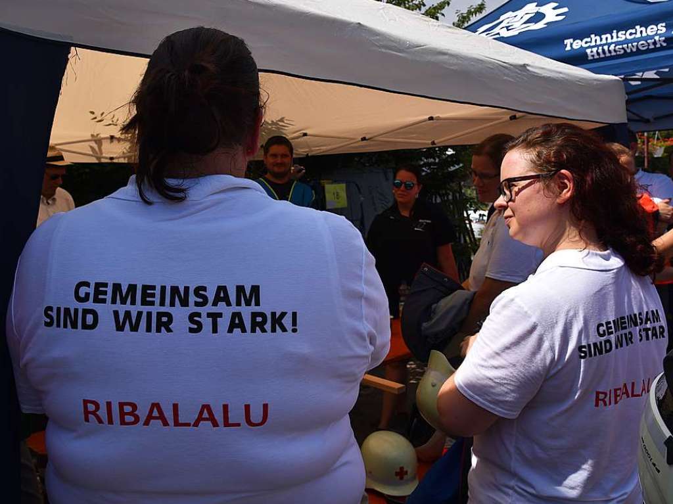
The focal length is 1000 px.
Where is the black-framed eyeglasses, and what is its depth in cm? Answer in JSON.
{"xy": [511, 180], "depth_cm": 237.5}
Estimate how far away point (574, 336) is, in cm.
218.3
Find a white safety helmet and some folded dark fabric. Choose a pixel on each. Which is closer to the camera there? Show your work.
White safety helmet: pixel (432, 387), depth ≈ 273.9 cm
Folded dark fabric: pixel (432, 311), depth ≈ 333.4 cm
Depths: 273.9 < 333.4
Answer: white safety helmet
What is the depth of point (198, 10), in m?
2.71
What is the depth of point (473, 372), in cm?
222.6
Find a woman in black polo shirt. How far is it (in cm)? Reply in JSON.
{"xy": [407, 253], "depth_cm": 474.3}
